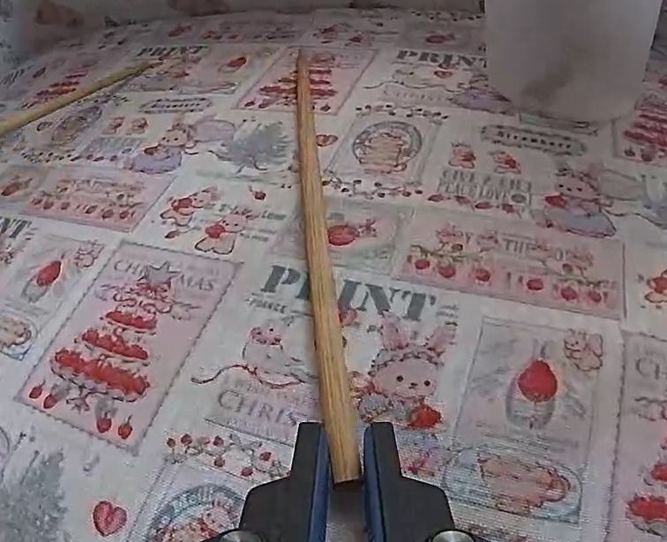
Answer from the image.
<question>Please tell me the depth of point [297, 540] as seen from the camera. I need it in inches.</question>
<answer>About 3.1 inches.</answer>
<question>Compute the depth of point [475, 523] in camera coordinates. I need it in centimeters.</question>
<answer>About 11.4 centimeters.</answer>
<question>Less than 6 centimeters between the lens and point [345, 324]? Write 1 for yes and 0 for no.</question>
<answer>0</answer>
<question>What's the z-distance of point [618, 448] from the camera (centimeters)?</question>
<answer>About 12.0 centimeters.</answer>
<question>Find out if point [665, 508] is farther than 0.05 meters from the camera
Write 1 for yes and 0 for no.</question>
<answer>1</answer>
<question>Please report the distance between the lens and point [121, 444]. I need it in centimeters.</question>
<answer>About 13.9 centimeters.</answer>
